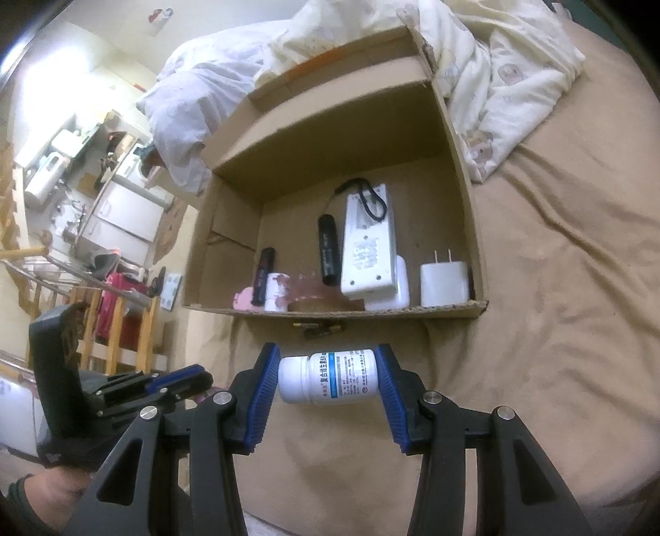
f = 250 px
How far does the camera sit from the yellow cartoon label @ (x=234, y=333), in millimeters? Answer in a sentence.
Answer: There isn't a yellow cartoon label in this view.
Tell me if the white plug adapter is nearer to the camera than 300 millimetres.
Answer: Yes
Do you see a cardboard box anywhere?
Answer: Yes
